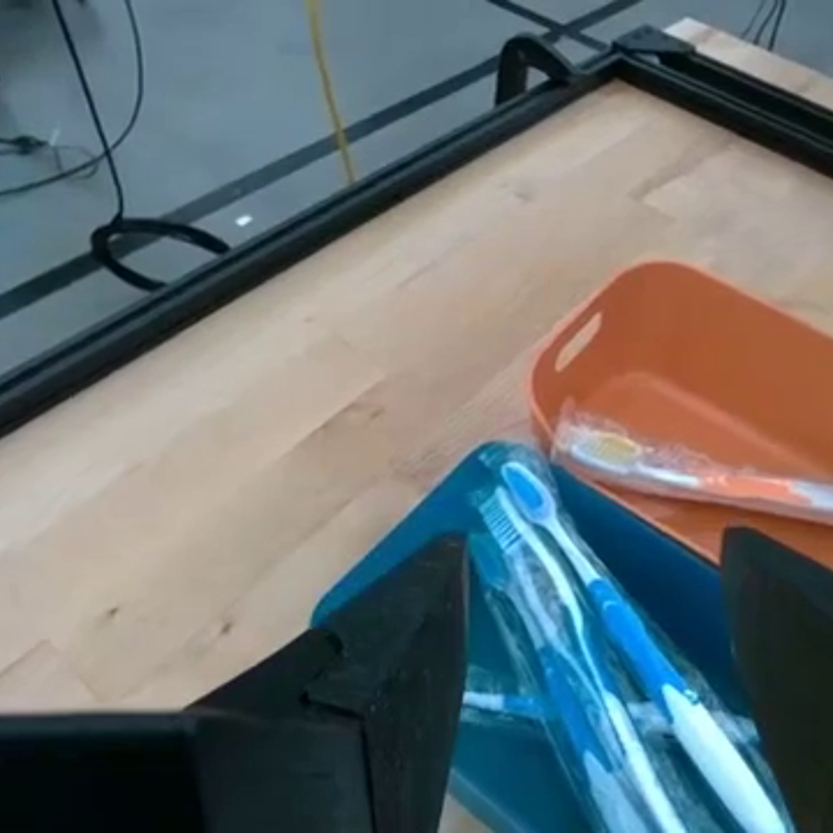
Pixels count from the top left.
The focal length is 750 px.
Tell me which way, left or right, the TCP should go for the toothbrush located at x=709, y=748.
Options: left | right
right
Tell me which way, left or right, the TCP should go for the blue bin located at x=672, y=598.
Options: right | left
right
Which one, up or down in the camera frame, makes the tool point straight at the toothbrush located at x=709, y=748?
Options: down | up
down
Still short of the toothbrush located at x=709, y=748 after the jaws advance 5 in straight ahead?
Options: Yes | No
No
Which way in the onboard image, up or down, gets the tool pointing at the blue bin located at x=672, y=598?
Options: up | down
down
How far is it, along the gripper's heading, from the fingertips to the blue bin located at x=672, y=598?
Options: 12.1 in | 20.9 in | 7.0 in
7.0 in
